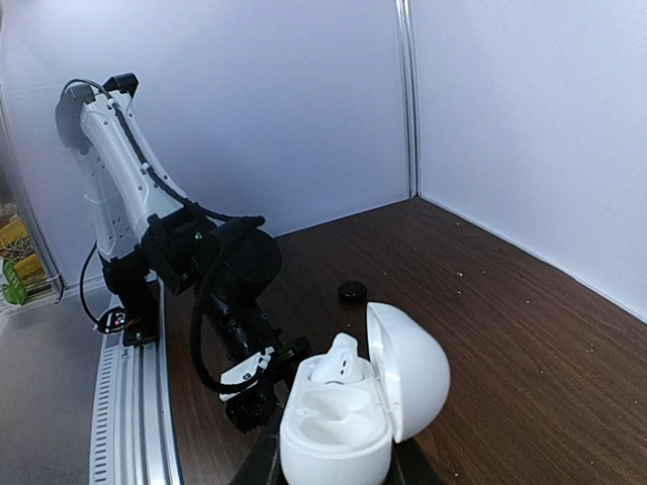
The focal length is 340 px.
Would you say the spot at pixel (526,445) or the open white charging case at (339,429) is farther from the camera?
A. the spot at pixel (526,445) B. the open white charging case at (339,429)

A

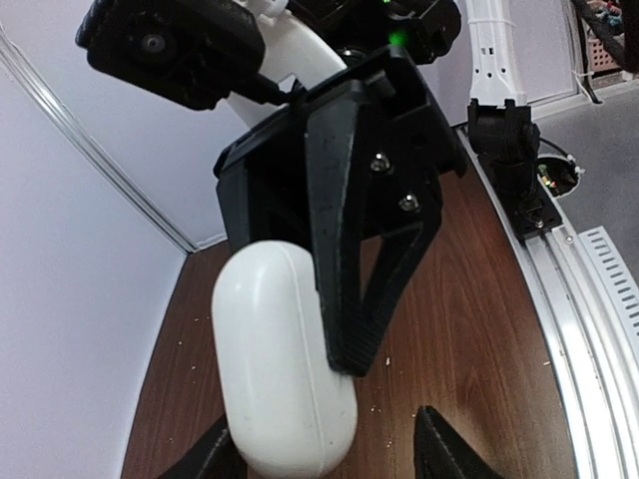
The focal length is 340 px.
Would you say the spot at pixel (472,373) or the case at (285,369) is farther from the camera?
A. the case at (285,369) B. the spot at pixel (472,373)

B

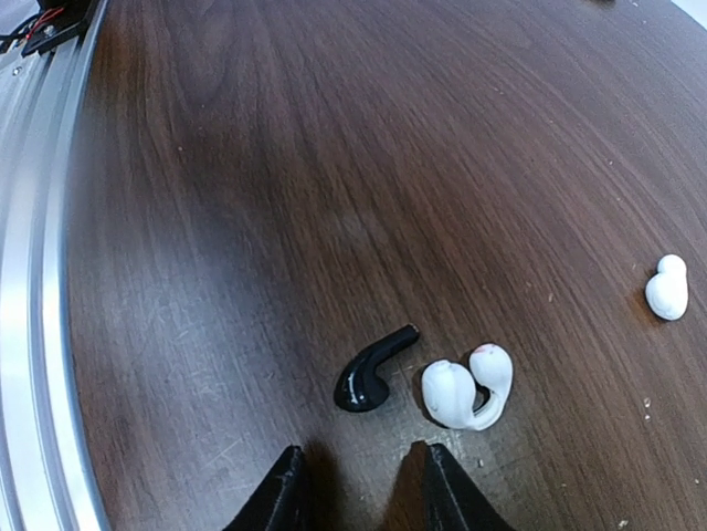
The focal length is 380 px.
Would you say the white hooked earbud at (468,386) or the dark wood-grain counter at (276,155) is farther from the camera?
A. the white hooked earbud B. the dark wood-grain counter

B

